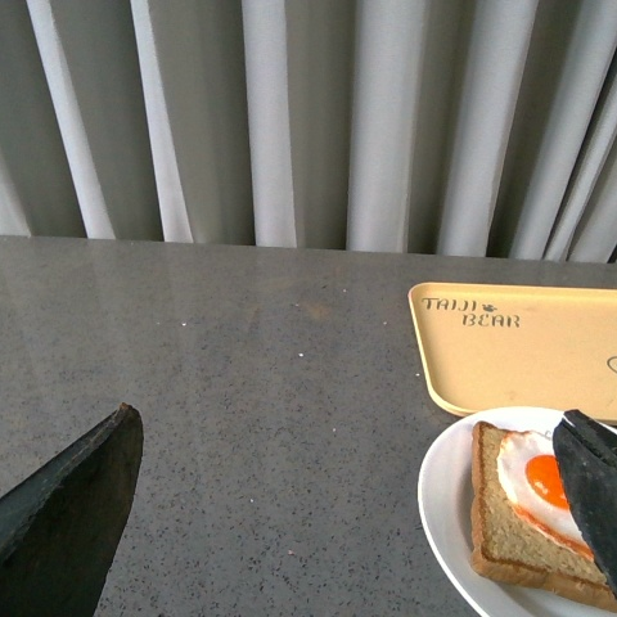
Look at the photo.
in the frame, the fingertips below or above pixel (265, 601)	Above
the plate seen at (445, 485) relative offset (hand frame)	Right: 3.6 inches, down: 8.2 inches, forward: 6.6 inches
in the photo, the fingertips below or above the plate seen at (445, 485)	Above
